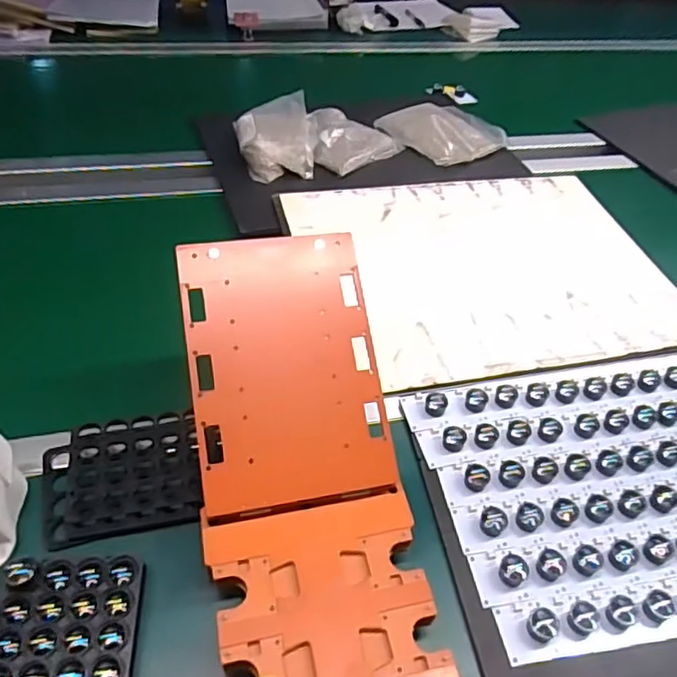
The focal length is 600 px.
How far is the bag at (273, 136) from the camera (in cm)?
93.6
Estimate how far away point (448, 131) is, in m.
1.00
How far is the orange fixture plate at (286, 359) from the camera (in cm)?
52.1
